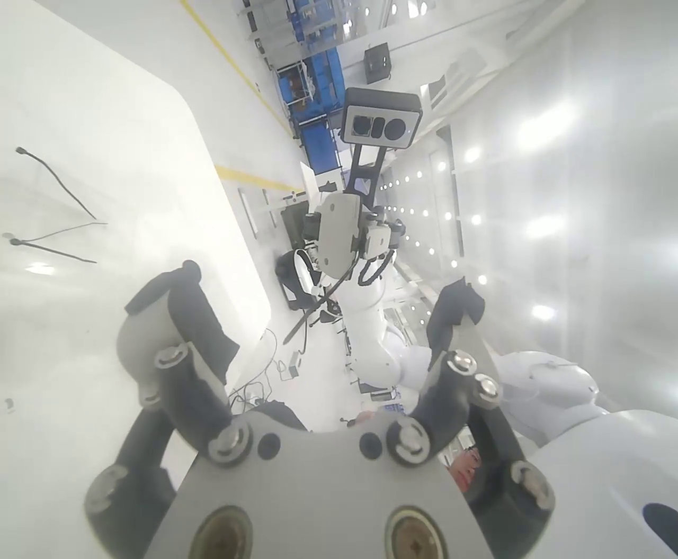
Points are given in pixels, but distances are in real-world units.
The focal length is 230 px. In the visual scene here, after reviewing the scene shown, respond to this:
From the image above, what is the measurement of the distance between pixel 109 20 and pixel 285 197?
237.7 cm

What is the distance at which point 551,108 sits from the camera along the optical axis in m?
3.46

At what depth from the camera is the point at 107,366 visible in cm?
26.5

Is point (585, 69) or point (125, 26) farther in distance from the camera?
point (585, 69)

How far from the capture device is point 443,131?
5418mm

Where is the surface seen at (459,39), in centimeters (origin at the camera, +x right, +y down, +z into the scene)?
(235.6, -419.5, 416.3)

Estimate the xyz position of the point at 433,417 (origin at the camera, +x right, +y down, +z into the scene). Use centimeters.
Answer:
(3.2, 4.1, 6.9)

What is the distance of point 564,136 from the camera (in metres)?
3.40

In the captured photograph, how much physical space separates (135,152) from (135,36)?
185.9 cm

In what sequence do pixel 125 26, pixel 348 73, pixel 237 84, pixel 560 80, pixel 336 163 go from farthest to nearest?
pixel 336 163 → pixel 348 73 → pixel 560 80 → pixel 237 84 → pixel 125 26

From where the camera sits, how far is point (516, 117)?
3928mm

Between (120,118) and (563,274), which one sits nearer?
(120,118)

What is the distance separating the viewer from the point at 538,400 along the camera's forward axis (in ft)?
1.16

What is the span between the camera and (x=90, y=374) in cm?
24.8

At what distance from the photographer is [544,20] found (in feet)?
10.46

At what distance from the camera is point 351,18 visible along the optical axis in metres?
4.53

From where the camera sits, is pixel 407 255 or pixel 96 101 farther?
pixel 407 255

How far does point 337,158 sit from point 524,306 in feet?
16.83

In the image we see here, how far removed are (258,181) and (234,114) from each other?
0.72 meters

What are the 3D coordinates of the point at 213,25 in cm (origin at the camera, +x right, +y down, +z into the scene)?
(-123.0, -275.4, 257.3)

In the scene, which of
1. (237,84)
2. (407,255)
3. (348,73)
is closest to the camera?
(237,84)

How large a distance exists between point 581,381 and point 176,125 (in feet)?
2.78

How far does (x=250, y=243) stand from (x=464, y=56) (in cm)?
528.2
